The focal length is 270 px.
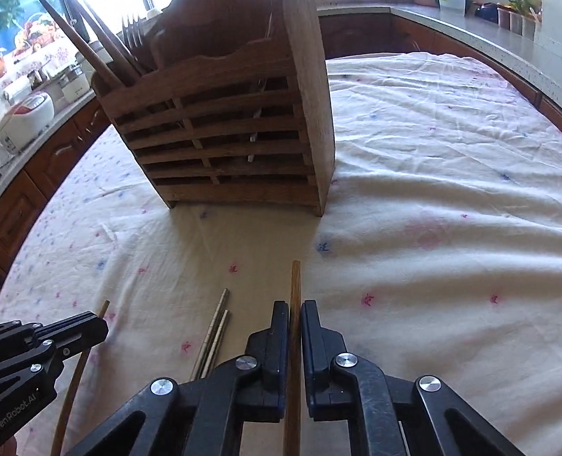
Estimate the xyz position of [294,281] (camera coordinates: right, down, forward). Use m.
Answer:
(0.007, 0.027, 0.136)

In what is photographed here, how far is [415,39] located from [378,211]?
87.9 cm

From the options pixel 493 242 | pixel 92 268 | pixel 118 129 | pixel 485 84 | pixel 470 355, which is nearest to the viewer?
pixel 470 355

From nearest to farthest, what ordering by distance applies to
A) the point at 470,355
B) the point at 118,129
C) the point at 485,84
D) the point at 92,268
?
1. the point at 470,355
2. the point at 118,129
3. the point at 92,268
4. the point at 485,84

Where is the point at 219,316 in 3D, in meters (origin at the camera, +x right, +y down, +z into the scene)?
(-0.035, 0.050, 0.148)

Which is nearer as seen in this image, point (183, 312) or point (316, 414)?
point (316, 414)

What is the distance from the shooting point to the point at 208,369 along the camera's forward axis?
0.127m

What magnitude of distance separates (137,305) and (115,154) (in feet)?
1.006

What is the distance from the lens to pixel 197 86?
129mm

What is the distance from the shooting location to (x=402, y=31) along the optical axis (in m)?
0.751

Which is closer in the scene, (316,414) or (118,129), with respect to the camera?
(316,414)

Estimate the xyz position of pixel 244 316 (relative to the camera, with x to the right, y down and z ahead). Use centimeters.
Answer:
(-2.1, 4.9, 14.6)

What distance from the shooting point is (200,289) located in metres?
0.164

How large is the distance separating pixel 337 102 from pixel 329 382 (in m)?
0.295

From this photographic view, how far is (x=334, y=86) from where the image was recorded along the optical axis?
0.321 meters

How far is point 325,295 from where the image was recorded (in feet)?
0.467

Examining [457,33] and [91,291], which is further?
[457,33]

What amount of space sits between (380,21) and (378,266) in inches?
46.89

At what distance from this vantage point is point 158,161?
0.185m

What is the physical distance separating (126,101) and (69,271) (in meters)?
0.178

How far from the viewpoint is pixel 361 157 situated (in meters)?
0.211

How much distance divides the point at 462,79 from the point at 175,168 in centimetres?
39.8

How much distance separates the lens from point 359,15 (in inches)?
33.33
